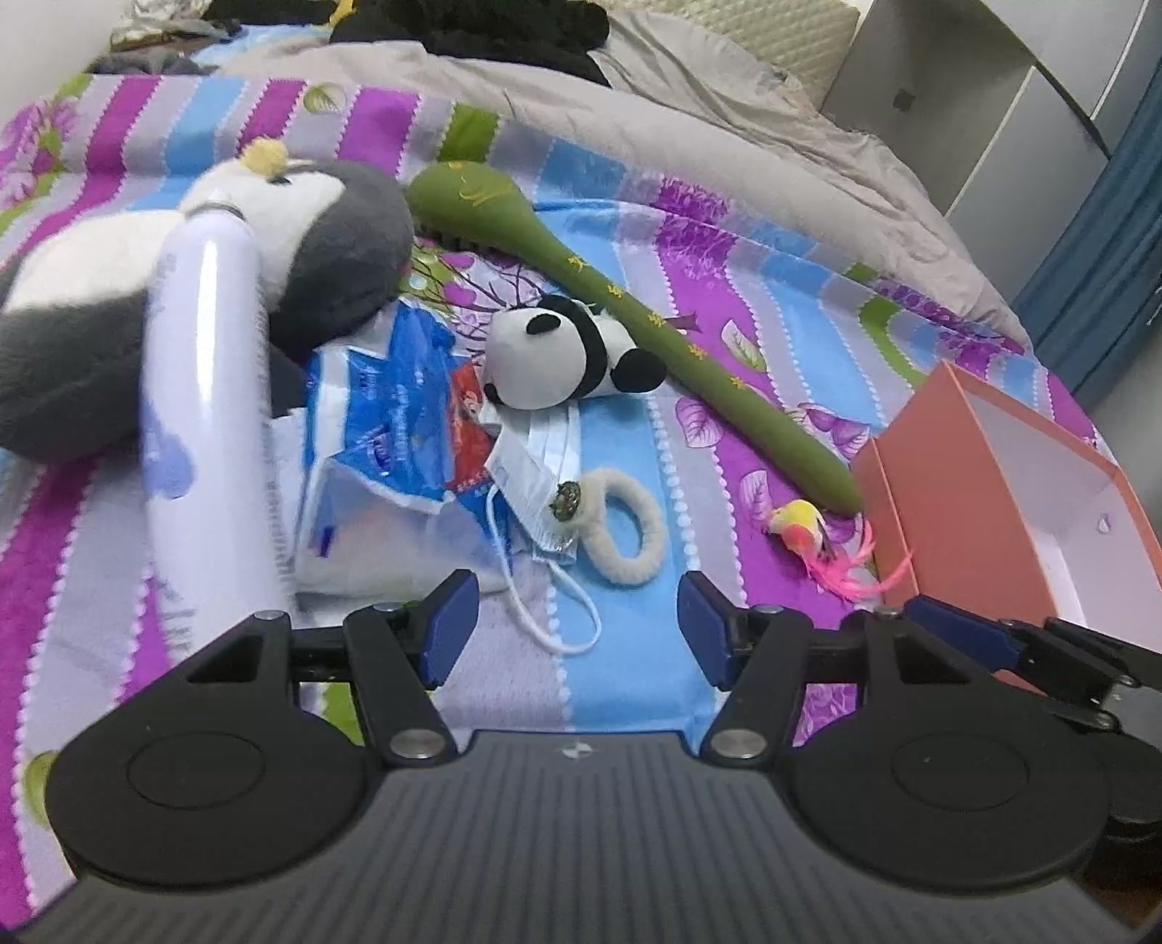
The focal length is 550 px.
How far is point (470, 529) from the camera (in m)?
0.228
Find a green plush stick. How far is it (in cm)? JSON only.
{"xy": [470, 201], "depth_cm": 39.5}
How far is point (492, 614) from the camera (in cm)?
24.0
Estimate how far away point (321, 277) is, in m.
0.250
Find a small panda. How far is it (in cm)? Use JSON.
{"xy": [554, 352], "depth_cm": 29.2}
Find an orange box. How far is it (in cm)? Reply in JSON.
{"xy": [1014, 519], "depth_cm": 21.9}
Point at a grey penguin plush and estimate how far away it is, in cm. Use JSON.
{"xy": [332, 224], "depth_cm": 24.9}
